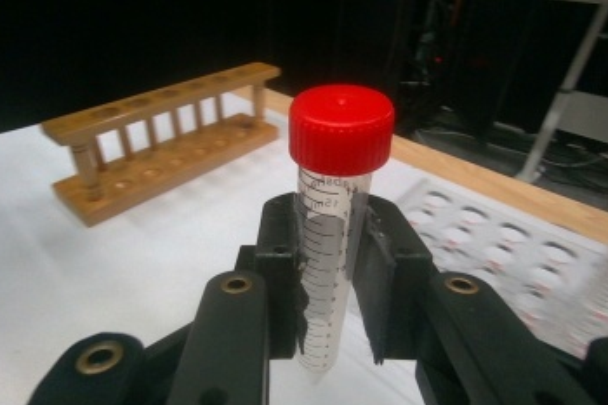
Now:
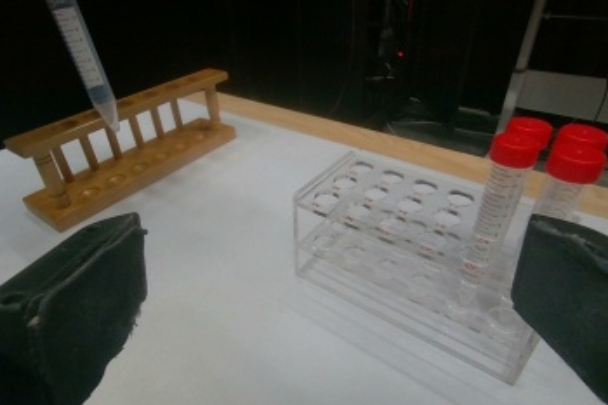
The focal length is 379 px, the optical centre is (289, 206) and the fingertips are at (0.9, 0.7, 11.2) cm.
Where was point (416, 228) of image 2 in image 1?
[510, 286]
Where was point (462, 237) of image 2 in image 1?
[570, 305]
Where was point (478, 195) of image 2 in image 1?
[586, 254]
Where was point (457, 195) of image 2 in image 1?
[555, 248]
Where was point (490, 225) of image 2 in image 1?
out of view
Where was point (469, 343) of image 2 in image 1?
out of view
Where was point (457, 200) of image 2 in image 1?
[556, 255]
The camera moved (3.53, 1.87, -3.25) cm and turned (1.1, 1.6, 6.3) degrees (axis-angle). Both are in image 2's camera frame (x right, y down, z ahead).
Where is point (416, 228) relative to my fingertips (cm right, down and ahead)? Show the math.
In image 1: (510, 286)
Lens distortion: small
Without the rotation = (510, 286) rotated by (-1.1, -1.6, -6.3) degrees = (505, 268)
Shift in x = 505 - 416 = 89 px
Pixels from centre = 505 - 289 = 216 px
Depth = (focal length × move right - pixels from centre × move ahead) / shift = (379 × 3.53 - 216 × (-3.25)) / 89 = (1337.87 - (-702)) / 89 = 2039.87 / 89 = 22.9 cm
Right of the camera = (x - centre x) × depth / focal length = (416 - 289) × 22.9 / 379 = 7.7 cm
Down from the camera = (y - centre y) × depth / focal length = (228 - 206) × 22.9 / 379 = 1.3 cm
From the fingertips = (right, down, depth) - fingertips = (7.7, 1.3, 22.9) - (0.9, 0.7, 11.2) = (6.8, 0.6, 11.7) cm
Would closing now pinch that exact spot? no
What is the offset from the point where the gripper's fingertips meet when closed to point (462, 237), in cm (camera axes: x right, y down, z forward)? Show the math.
In image 1: (570, 305)
Lens distortion: small
Without the rotation = (570, 305) rotated by (-1.1, -1.6, -6.3) degrees = (564, 280)
Shift in x = 564 - 462 = 102 px
Pixels from centre = 564 - 289 = 275 px
Depth = (focal length × move right - pixels from centre × move ahead) / shift = (379 × 3.53 - 275 × (-3.25)) / 102 = (1337.87 - (-893.75)) / 102 = 2231.62 / 102 = 21.9 cm
Right of the camera = (x - centre x) × depth / focal length = (462 - 289) × 21.9 / 379 = 10.0 cm
Down from the camera = (y - centre y) × depth / focal length = (237 - 206) × 21.9 / 379 = 1.8 cm
From the fingertips = (right, down, depth) - fingertips = (10.0, 1.8, 21.9) - (0.9, 0.7, 11.2) = (9.1, 1.1, 10.7) cm
Would closing now pinch that exact spot? no
